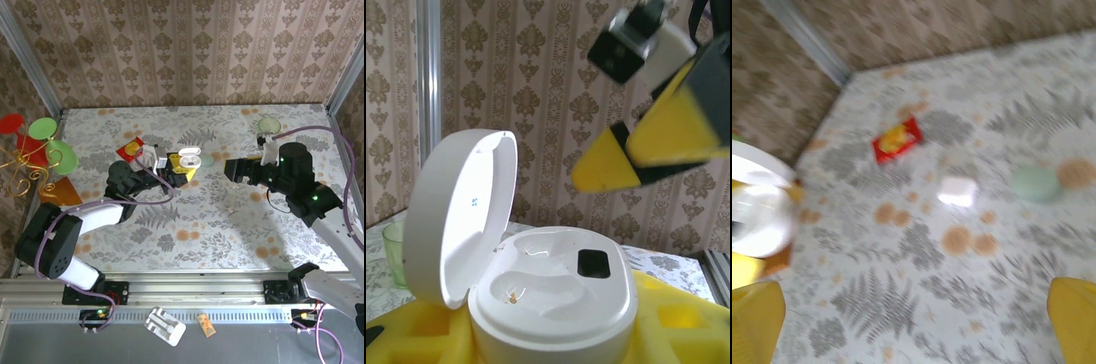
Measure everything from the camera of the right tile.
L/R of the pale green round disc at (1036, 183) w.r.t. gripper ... Right
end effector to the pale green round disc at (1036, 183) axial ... 257 mm
